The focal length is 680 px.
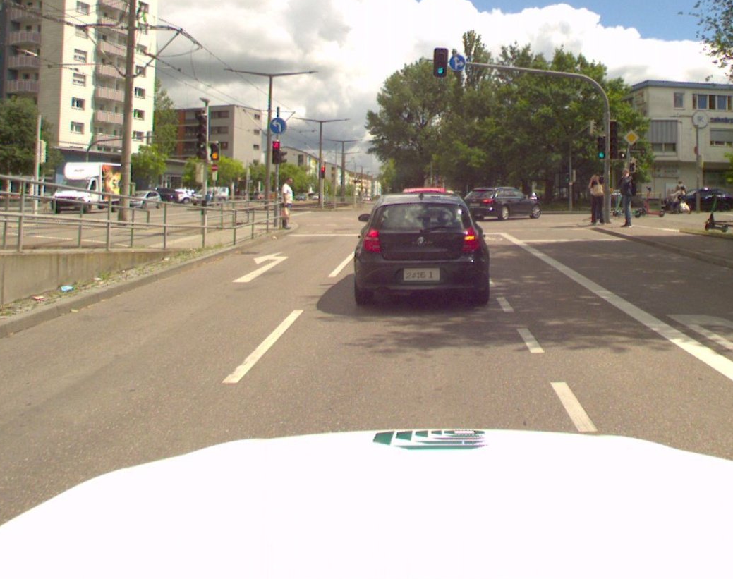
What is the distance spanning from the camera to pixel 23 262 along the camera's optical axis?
343 inches

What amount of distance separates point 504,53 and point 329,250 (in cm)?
5392

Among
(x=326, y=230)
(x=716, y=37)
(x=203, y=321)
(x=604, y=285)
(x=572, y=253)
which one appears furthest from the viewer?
(x=326, y=230)

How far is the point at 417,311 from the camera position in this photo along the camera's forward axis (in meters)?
8.29

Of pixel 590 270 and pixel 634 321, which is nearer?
pixel 634 321

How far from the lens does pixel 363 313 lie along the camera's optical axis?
8.27 m

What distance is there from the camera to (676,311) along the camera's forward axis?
8.01 m

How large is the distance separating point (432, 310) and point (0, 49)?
8539 centimetres

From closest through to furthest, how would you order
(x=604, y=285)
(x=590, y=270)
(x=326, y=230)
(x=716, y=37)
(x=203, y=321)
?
1. (x=203, y=321)
2. (x=604, y=285)
3. (x=590, y=270)
4. (x=716, y=37)
5. (x=326, y=230)

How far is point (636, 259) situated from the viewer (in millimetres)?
13110

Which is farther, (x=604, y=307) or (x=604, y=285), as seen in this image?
(x=604, y=285)

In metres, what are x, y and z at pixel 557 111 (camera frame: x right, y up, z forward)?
(15.25, 13.89, 51.72)

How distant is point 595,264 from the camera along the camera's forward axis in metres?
12.7

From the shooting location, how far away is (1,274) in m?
8.28

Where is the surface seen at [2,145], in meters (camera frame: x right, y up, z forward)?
(-29.97, 12.03, 58.22)

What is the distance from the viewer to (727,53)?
1647cm

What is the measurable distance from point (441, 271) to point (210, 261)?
7.21m

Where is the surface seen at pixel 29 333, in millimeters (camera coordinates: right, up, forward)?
(-3442, -397, 7550)

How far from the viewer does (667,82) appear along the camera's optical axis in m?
53.6

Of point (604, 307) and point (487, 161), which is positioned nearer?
point (604, 307)

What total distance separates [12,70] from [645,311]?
86553mm

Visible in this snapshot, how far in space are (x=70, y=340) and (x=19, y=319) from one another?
3.32ft

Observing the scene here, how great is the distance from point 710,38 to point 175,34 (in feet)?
57.9
